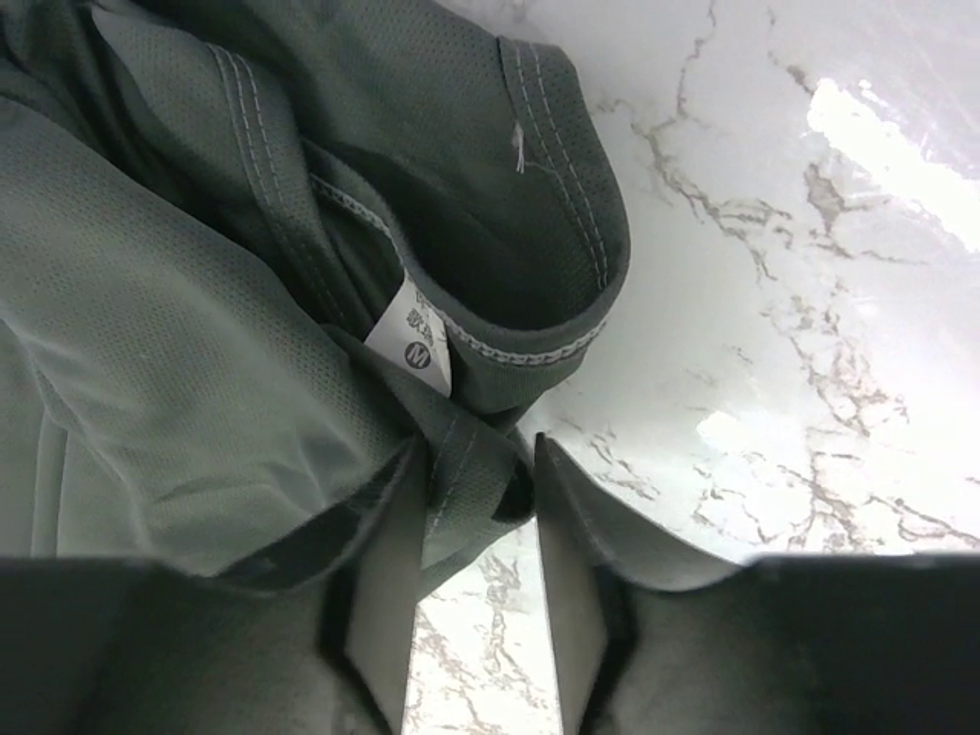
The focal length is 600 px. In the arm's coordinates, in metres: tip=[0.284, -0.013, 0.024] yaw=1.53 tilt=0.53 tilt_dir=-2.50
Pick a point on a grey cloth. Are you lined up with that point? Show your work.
Grey cloth: pixel (233, 172)
Where the gripper would land: (479, 452)
Offset right in the picture: about -0.055 m
Offset up in the picture: about 0.065 m
Picture right, in the arm's axes = (cos(yaw), sin(yaw)) = (cos(1.53), sin(1.53)) = (0.041, 0.999)
Picture up, in the arm's axes = (-sin(yaw), cos(yaw)) = (-0.999, 0.041)
Move = offset right * picture right + offset up * picture up = -0.055 * (0.041, 0.999) + 0.065 * (-0.999, 0.041) = (-0.067, -0.052) m
New position = tip + move = (0.284, -0.013) + (-0.067, -0.052) = (0.217, -0.065) m
Distance to move = sqrt((-0.067)^2 + (-0.052)^2) = 0.085 m
Lined up (within 0.02 m)? 0.085 >= 0.02, so no
